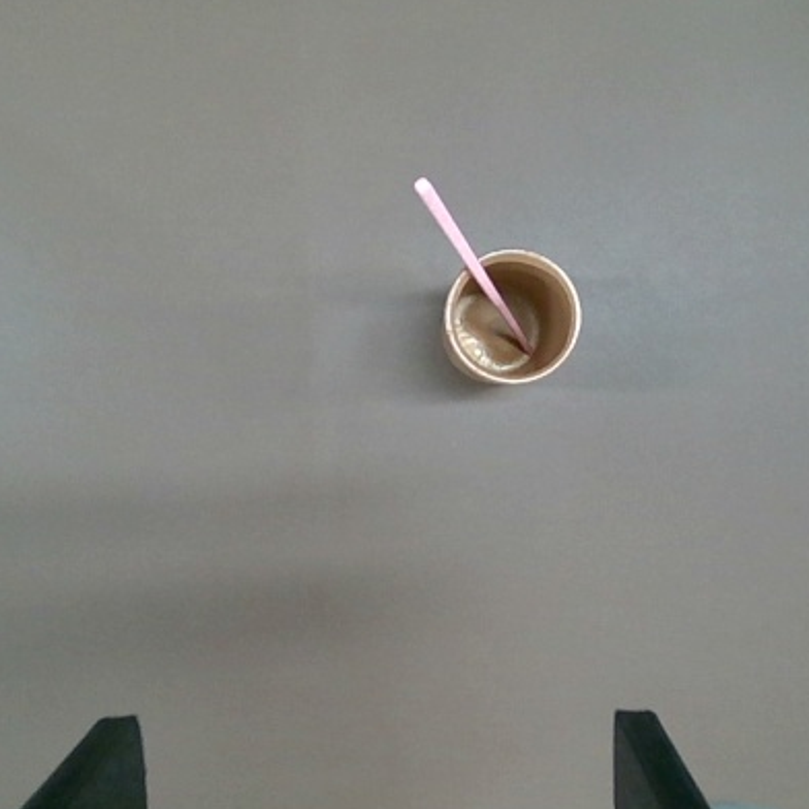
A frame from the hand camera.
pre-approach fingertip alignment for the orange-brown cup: 8 centimetres to the right / 11 centimetres up
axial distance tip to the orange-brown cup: 37 centimetres
